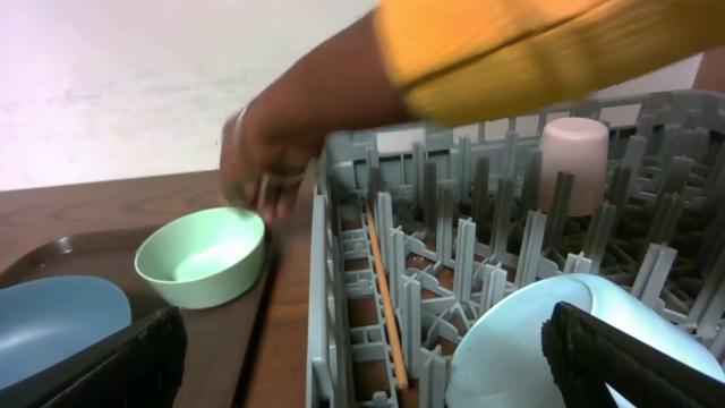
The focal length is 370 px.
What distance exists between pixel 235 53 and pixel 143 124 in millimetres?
191

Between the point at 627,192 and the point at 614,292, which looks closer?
the point at 614,292

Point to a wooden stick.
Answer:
(385,299)

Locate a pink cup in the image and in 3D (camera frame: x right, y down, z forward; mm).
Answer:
(577,160), at (207, -40, 346)

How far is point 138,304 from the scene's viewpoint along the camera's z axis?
1.204 ft

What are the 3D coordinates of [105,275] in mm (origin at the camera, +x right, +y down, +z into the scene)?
(-288, 83, 414)

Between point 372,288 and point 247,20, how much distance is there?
1.387ft

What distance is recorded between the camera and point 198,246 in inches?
15.90

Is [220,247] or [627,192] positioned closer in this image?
[627,192]

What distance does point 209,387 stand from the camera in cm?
27.7

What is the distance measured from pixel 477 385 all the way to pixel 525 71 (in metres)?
0.160

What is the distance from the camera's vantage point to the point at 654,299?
0.790 ft

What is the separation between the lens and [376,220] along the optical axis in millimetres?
386

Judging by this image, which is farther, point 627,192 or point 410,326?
point 627,192

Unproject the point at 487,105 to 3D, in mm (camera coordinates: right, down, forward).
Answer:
(67, -51, 192)

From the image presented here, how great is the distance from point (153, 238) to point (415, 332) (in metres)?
0.276

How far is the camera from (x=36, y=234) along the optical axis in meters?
0.518

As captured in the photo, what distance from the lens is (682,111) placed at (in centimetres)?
45.1

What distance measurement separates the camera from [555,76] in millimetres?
172
